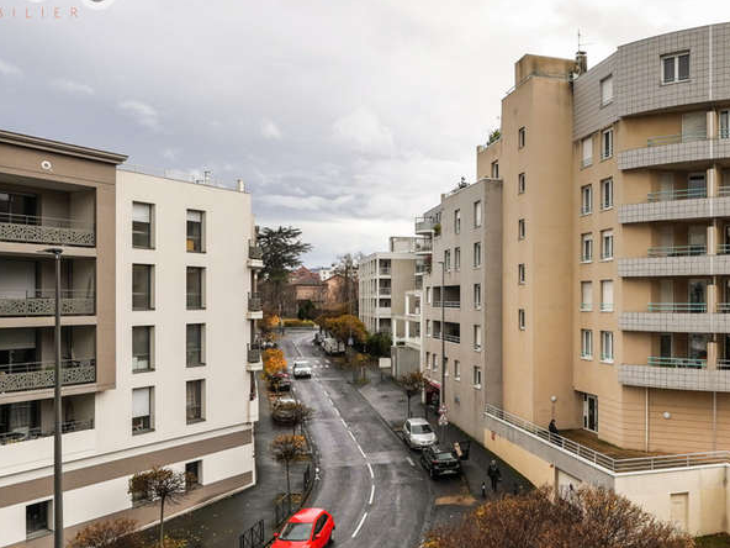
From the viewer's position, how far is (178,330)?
3191cm

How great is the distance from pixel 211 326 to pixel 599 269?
2024 centimetres

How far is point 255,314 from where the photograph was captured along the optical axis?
35015 mm

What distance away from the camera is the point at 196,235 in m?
33.2

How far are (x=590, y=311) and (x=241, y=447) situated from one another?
2010 centimetres

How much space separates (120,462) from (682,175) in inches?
1151

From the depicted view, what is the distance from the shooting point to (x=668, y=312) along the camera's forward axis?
87.9 ft

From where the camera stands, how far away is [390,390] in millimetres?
63527

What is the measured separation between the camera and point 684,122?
2732 cm

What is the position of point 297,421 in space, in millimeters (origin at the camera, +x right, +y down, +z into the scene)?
(-4056, 9893, 42179)

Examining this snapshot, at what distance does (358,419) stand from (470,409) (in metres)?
12.2

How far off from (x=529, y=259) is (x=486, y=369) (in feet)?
27.3

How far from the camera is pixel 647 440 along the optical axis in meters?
27.7

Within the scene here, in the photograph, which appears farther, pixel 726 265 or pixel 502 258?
pixel 502 258

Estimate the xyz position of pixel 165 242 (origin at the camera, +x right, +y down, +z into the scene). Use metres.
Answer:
(-8.93, -1.38, 31.62)

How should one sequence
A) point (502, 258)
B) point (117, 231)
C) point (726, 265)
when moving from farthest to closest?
point (502, 258) → point (117, 231) → point (726, 265)

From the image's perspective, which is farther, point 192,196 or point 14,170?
point 192,196

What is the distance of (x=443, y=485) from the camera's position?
33.1 meters

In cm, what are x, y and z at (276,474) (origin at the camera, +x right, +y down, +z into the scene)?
(-475, 1172, 3693)

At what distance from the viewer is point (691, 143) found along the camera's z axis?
2601 cm

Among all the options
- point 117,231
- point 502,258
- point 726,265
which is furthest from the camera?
point 502,258

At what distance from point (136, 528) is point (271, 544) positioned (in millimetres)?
5101
